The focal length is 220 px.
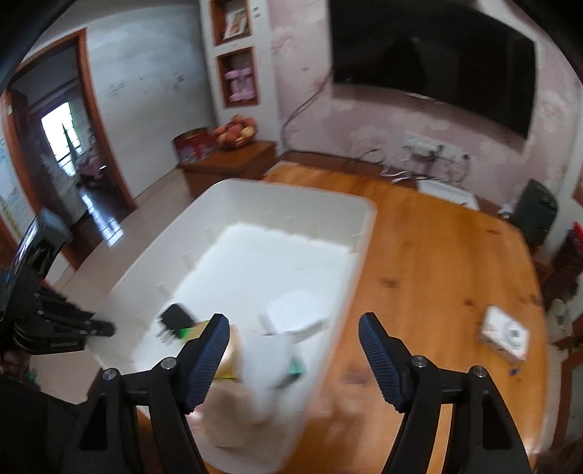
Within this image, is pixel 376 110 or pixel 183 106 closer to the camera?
pixel 376 110

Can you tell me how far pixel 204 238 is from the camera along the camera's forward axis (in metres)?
0.342

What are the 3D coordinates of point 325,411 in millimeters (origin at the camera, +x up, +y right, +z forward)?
(-157, 31, 191)

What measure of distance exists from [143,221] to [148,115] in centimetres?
113.5

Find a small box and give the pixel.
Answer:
(505, 335)

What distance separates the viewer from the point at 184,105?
188.1 centimetres

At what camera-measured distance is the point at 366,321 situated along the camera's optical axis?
0.104 m

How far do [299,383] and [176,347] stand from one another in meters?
0.157

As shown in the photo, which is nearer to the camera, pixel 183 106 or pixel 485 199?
pixel 485 199

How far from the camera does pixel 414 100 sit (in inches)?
32.26

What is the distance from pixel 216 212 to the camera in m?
0.355

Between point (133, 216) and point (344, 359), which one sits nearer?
point (344, 359)

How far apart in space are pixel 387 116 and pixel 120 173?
2.277m

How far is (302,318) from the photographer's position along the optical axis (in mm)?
232

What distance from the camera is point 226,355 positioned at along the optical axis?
0.172 m

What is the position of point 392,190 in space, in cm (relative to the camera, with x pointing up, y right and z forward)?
(15.0, 21.8, 45.4)

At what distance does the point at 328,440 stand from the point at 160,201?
7.436 ft

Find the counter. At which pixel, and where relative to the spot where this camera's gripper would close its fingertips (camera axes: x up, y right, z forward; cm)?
(437, 255), offset (4.0, 23.4, 19.0)

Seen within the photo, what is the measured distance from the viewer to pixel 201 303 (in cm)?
28.6
